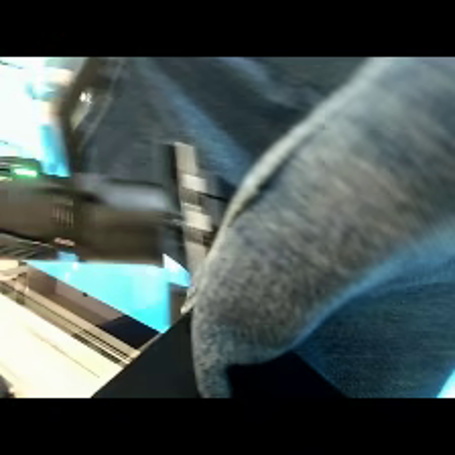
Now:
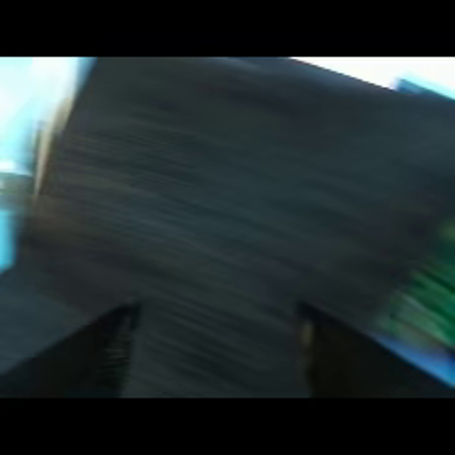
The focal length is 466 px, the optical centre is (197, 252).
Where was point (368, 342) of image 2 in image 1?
on the gripper
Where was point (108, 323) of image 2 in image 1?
on the gripper
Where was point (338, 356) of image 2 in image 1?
on the gripper
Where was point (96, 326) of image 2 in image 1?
on the gripper
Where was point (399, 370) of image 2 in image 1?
on the gripper
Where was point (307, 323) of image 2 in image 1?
on the gripper
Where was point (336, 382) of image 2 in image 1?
on the gripper
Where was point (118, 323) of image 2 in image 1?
on the gripper
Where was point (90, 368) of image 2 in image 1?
on the gripper
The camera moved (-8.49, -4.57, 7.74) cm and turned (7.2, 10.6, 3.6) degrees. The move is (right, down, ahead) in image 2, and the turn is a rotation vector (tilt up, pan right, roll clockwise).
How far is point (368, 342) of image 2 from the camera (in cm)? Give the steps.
In image 1: it moves with the camera, so can't triangulate
Depth ≈ 12.0 cm
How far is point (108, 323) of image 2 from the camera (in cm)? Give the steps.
In image 1: it moves with the camera, so can't triangulate
Depth ≈ 14.2 cm
